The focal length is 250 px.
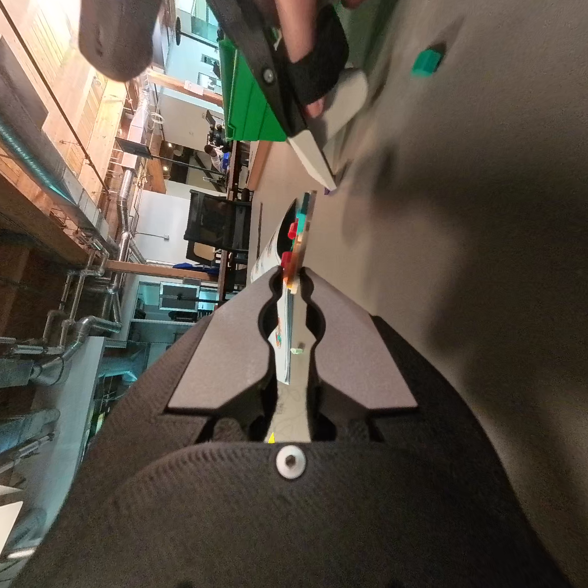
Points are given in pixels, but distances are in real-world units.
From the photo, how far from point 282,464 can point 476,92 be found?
156mm

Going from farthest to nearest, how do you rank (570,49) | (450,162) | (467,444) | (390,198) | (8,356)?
(8,356) → (390,198) → (450,162) → (570,49) → (467,444)

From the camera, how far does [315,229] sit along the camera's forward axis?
0.26m

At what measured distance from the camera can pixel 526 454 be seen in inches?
3.01

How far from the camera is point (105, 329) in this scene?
4739 millimetres

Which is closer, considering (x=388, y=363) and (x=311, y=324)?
(x=388, y=363)

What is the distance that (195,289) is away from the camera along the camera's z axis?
211.1 cm

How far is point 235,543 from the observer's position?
0.04 meters

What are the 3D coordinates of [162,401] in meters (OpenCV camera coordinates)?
(-0.035, 0.028, 0.065)

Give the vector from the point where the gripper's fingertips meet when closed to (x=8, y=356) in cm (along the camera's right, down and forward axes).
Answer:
(-347.4, 77.3, 284.9)

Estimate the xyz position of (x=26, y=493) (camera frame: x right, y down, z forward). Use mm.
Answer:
(-3913, 2914, 3609)

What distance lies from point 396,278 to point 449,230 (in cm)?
3.7

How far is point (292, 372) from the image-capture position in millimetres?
279

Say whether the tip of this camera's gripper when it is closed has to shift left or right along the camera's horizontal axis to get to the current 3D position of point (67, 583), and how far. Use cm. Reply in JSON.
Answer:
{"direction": "left", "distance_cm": 3.4}

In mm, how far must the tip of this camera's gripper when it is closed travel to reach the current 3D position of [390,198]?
73

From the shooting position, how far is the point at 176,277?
4962 mm

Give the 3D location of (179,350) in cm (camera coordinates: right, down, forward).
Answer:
(-3.7, 1.8, 8.1)

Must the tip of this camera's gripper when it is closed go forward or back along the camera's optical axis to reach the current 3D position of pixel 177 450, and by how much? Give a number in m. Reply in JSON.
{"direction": "back", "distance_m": 0.097}

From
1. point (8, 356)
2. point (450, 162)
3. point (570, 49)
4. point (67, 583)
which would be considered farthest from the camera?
point (8, 356)

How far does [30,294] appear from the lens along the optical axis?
3.60 m

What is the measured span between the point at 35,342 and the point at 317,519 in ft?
16.25

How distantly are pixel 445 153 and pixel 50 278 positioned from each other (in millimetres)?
5697

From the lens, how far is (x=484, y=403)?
0.294ft

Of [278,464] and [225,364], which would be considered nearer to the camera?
[278,464]

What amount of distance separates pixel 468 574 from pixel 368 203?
0.17 metres

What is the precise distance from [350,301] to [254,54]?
0.14 meters

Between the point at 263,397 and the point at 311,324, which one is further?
the point at 311,324
